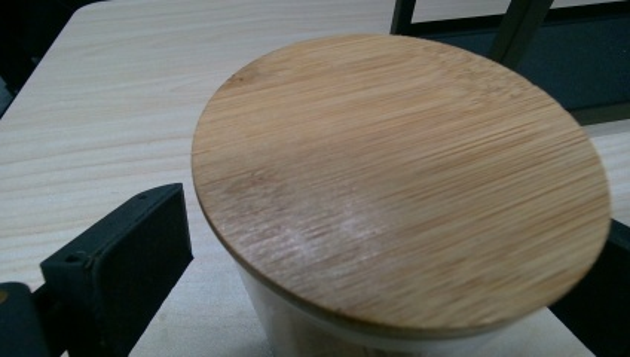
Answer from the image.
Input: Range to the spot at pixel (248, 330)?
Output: 117 mm.
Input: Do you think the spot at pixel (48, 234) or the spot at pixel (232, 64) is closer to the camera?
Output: The spot at pixel (48, 234).
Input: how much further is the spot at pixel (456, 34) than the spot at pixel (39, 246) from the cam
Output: 83 mm.
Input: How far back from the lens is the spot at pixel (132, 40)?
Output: 266 mm.
